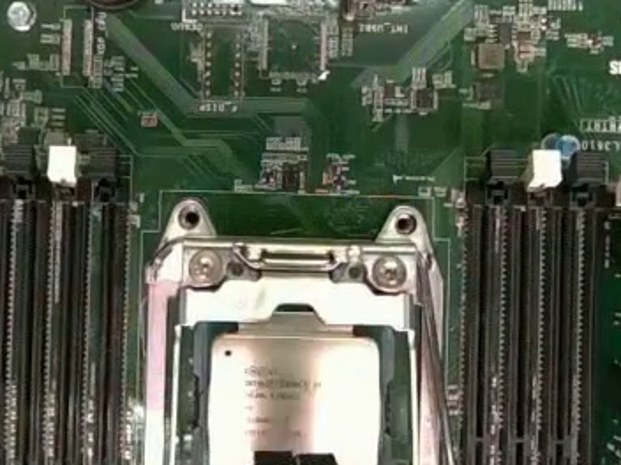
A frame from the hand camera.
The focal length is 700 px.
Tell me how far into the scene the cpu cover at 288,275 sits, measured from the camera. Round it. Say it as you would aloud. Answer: seven inches
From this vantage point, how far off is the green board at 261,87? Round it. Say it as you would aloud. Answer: seven inches
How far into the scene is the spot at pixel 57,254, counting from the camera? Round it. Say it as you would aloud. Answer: seven inches
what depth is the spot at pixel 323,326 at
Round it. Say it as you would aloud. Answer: seven inches
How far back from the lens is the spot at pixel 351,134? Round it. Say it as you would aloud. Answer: seven inches
